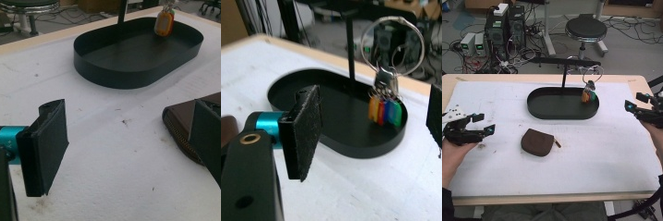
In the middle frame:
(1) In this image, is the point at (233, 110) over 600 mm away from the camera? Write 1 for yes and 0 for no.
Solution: 0
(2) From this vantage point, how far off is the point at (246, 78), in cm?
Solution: 53.9 cm.
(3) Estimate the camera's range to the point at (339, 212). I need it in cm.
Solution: 25.5 cm.
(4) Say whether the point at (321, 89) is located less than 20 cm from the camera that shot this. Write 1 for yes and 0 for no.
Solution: 0
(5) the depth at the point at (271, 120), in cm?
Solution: 8.7 cm.
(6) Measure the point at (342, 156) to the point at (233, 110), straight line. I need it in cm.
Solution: 25.9 cm.
